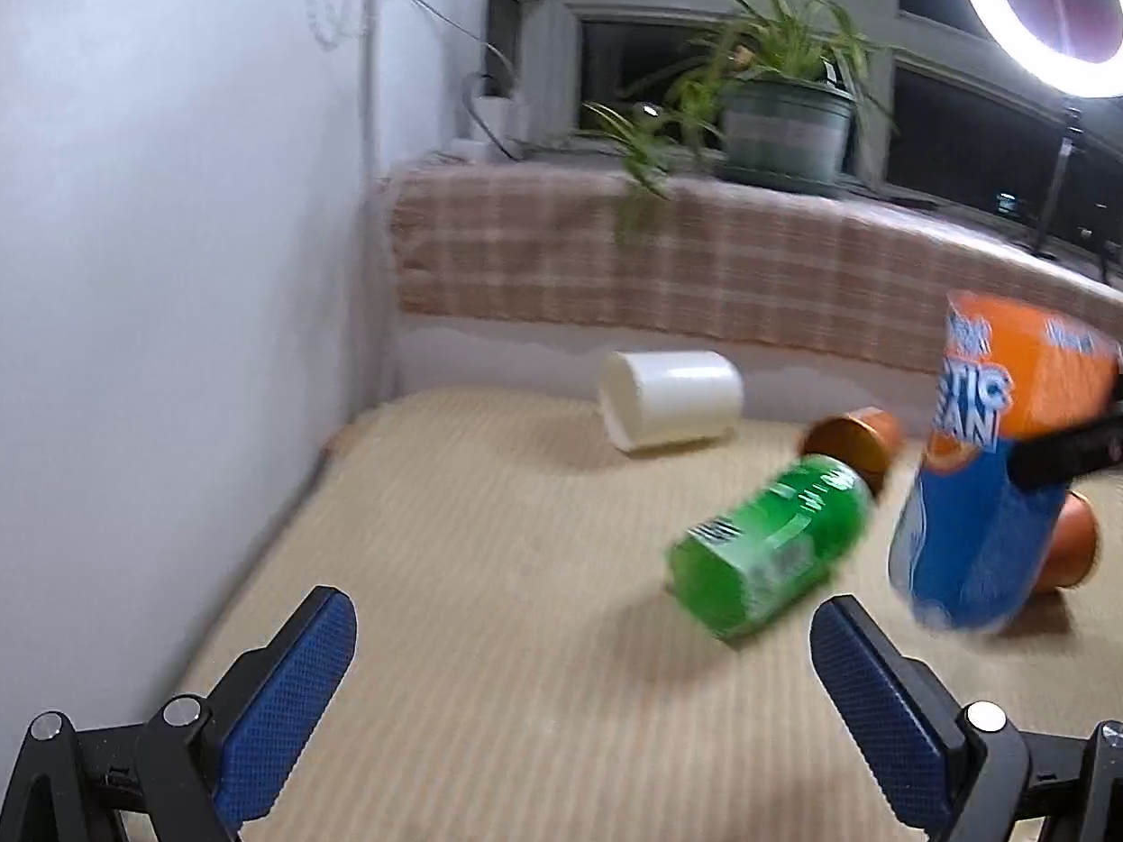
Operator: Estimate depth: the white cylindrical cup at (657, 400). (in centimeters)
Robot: 38.5
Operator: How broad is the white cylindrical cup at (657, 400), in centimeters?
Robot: 6.7
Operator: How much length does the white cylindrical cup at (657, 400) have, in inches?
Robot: 4.4
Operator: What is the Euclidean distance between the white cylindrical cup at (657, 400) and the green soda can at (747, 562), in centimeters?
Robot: 16.3
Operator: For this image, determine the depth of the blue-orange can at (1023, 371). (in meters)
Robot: 0.134
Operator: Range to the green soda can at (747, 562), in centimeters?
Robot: 24.9
